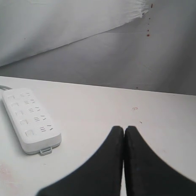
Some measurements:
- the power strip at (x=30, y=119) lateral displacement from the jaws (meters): 0.191 to the left
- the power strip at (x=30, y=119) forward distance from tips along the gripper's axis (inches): 11.9
